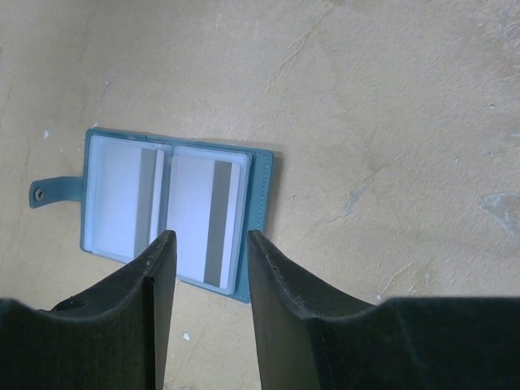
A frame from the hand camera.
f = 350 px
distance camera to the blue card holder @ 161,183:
25.7 cm
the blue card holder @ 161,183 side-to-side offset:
3.7 cm left
